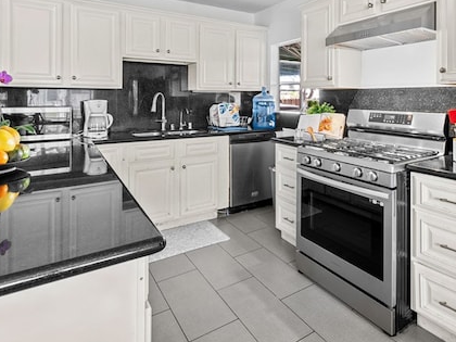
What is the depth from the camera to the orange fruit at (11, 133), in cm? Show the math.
Opposite edges: (0, 126), (18, 145)
Real size across the view ~ 11.6 cm
Size in pixels = sqrt((18 - 0)**2 + (145 - 126)**2) = 26 px
Focal length ~ 320 px
Depth = focal length * real size / size in pixels = 320 * 11.6 / 26 = 142.8 cm
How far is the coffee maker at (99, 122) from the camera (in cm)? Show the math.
Opposite edges: (98, 99), (98, 140)
Real size across the view ~ 40.1 cm
Size in pixels = 140 - 99 = 41 px
Depth = focal length * real size / size in pixels = 320 * 40.1 / 41 = 313.0 cm
